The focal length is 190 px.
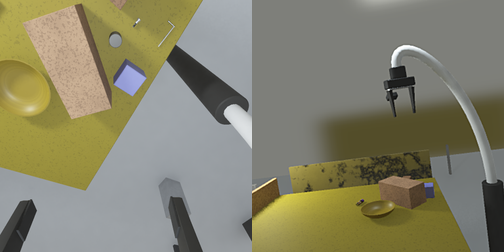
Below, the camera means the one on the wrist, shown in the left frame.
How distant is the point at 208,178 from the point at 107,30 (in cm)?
199.2

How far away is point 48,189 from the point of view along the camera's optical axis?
1.99 meters

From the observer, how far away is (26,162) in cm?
61.5

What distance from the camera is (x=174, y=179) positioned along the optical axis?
200.0 centimetres

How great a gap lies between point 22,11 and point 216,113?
1.692 ft

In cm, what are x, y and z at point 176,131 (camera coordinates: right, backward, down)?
(43.7, -165.8, 4.6)

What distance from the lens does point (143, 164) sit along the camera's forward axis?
6.097 feet

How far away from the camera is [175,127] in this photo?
163.8 centimetres

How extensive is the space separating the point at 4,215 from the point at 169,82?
231.9cm

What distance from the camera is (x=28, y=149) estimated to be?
586mm

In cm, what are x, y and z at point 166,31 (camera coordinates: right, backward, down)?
(9.0, -42.4, -20.7)

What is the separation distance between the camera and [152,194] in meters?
2.12

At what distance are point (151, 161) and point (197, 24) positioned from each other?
1.17 m

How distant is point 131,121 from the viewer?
157.6cm

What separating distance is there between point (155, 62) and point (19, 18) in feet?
1.01

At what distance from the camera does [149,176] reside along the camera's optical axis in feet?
6.43

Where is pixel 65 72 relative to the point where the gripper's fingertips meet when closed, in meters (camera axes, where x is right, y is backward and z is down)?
(-0.101, -0.238, -0.157)

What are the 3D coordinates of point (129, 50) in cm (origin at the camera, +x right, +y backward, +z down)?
(0.7, -44.2, -17.2)

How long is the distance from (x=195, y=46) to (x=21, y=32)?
1150 mm
